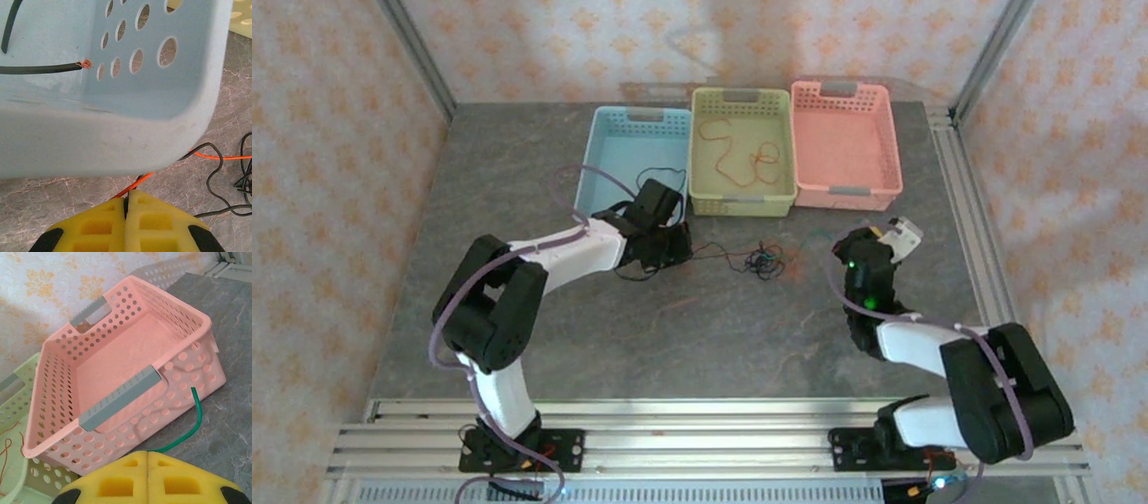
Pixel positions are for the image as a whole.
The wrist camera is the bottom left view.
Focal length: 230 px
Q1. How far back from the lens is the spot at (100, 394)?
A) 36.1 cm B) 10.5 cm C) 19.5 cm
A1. A)

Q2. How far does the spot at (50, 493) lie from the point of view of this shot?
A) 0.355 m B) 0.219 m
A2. B)

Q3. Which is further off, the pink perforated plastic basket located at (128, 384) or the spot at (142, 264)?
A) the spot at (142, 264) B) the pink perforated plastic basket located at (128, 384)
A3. A)

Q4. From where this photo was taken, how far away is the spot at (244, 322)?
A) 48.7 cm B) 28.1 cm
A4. B)

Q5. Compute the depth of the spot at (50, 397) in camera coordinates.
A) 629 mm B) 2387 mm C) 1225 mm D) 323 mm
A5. D)

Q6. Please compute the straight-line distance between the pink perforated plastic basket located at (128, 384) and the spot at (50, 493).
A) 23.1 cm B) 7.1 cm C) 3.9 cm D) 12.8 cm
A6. D)

